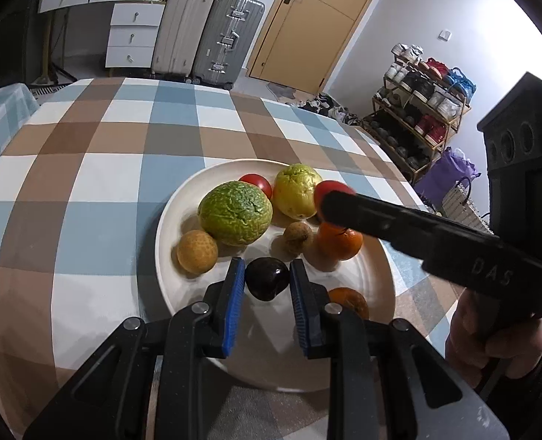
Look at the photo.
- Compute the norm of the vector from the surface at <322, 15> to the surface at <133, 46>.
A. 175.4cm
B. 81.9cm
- A
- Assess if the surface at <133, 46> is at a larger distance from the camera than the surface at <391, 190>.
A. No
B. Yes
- B
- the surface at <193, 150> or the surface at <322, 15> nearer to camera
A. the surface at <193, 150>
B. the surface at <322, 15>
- A
